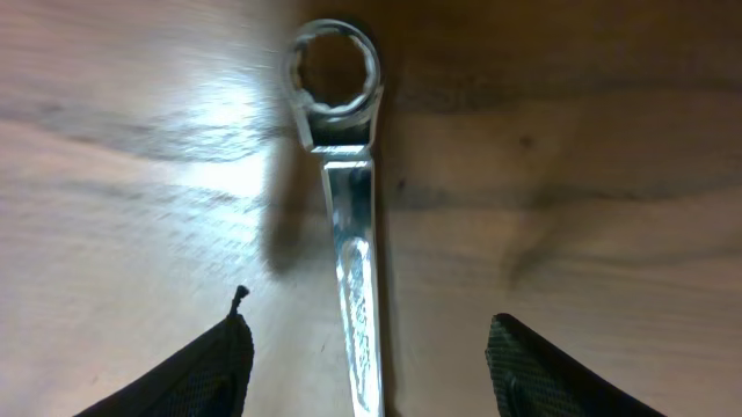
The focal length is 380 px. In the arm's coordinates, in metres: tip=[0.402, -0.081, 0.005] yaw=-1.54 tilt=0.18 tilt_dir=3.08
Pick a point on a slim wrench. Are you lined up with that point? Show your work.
Slim wrench: pixel (336, 127)
Spot straight below the gripper: (367, 315)
Error right in the picture ≈ -0.006 m
Error up in the picture ≈ 0.053 m
Picture right, in the arm's axes = (cos(yaw), sin(yaw)) = (cos(-1.54), sin(-1.54)) = (0.031, -1.000)
Picture up, in the arm's axes = (-sin(yaw), cos(yaw)) = (1.000, 0.031)
Move = error right · picture right + error up · picture up = -0.006 · (0.031, -1.000) + 0.053 · (1.000, 0.031) = (0.053, 0.008) m
Goal = tip + move = (0.402, -0.081) + (0.053, 0.008) = (0.455, -0.073) m
Distance to move = √(0.053² + 0.008²) = 0.054 m
Lined up (within 0.02 m)? 0.054 ≥ 0.02, so no
